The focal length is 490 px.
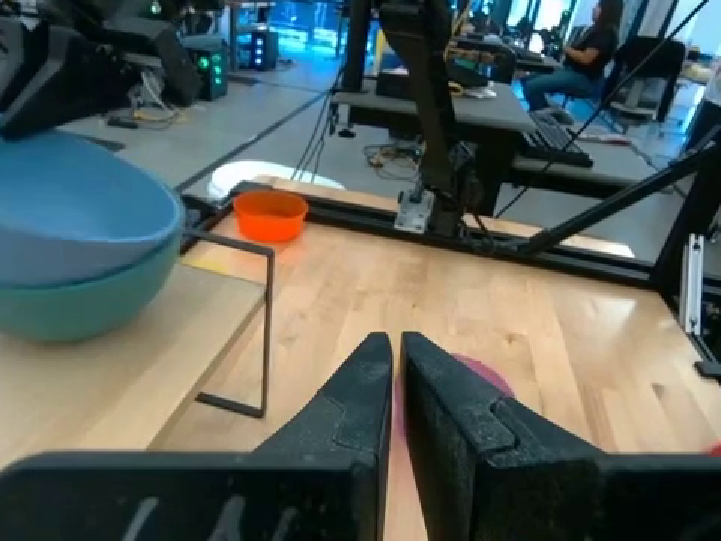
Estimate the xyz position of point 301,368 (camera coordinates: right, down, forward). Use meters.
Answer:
(-0.065, 0.107, 0.525)

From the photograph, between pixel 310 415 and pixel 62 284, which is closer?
pixel 310 415

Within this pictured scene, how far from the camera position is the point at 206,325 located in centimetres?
33.7

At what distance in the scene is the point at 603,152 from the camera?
1.26 meters

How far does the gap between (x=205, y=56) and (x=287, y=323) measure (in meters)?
4.77

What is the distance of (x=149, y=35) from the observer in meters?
0.29

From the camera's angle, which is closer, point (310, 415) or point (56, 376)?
point (310, 415)

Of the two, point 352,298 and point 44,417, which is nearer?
point 44,417

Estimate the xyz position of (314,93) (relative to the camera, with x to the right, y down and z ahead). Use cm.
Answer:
(-49.5, -189.1, 521.7)

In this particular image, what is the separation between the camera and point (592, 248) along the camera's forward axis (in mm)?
890

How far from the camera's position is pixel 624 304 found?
2.449ft

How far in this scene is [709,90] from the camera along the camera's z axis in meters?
4.54

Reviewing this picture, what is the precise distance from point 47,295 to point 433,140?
1.918 ft

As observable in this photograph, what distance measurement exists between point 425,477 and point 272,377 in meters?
0.45

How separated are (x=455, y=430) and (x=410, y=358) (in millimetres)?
25

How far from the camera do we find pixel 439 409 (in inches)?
2.91

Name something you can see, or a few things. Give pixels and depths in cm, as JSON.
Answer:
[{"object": "teal bowl", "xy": [47, 301], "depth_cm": 24.5}]

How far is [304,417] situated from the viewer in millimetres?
67
